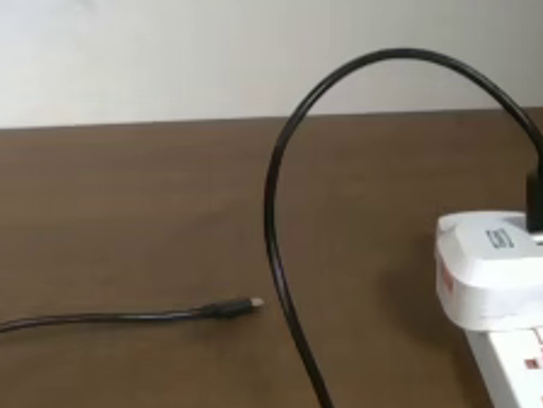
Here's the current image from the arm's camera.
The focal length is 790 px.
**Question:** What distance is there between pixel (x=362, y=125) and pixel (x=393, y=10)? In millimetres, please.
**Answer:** 88

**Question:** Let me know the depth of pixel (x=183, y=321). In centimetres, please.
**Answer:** 40

